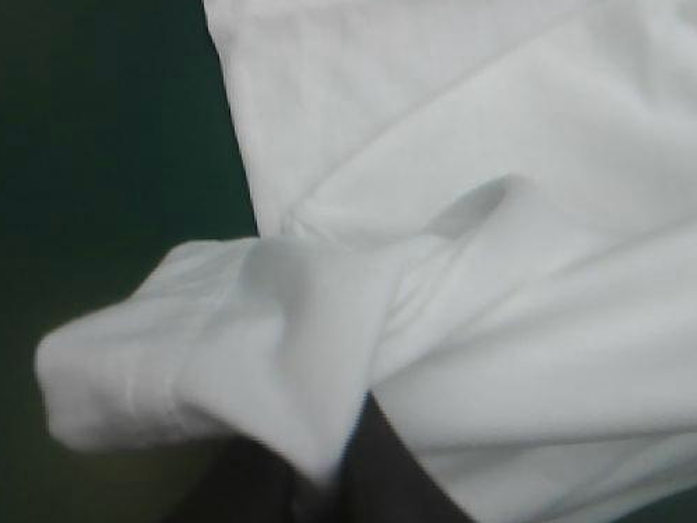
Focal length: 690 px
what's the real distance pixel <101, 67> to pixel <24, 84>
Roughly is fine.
About 3 centimetres.
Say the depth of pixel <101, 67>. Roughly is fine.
About 25 centimetres.
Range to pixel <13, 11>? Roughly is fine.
About 25 centimetres.
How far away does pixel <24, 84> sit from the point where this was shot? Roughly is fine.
About 25 centimetres.
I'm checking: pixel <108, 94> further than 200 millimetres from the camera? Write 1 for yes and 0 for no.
1
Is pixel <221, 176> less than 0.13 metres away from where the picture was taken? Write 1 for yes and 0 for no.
0
